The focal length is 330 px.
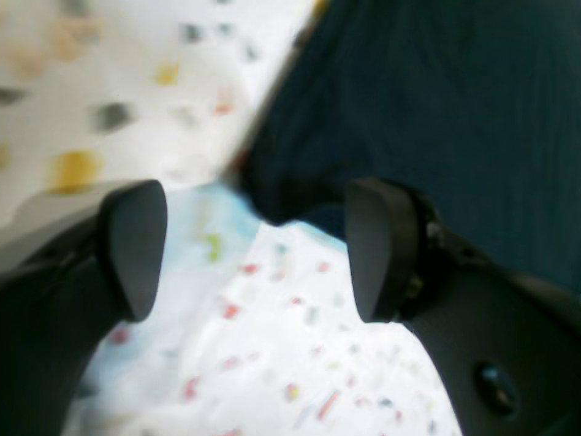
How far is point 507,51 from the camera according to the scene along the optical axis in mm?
268

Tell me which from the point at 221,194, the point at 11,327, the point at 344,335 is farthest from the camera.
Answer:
the point at 344,335

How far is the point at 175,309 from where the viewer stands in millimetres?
121

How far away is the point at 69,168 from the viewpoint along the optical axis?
0.094 m

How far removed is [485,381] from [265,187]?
3.84 inches

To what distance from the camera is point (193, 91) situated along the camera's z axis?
0.116 meters

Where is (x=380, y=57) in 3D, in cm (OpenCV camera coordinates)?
(4.7, -8.3, 17.8)

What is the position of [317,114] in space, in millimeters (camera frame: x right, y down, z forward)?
(12, -47, 154)

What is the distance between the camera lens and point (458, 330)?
0.074 meters

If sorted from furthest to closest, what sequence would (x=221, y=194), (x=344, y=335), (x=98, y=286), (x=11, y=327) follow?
(x=344, y=335), (x=221, y=194), (x=98, y=286), (x=11, y=327)

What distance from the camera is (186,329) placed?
124mm

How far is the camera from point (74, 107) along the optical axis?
0.093 m

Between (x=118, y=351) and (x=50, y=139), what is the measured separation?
72 millimetres

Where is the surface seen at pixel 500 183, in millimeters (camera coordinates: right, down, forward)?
(165, -27, 277)

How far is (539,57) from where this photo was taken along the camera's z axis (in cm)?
30.3

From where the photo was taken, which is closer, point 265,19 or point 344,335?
point 265,19

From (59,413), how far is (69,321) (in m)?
0.020

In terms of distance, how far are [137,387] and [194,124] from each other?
0.317ft

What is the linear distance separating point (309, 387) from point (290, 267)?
0.221 feet

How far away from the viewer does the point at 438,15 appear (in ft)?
0.683

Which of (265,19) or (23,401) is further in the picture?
(265,19)

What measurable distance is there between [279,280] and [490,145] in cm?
21.4

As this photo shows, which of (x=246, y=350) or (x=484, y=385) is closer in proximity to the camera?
(x=484, y=385)
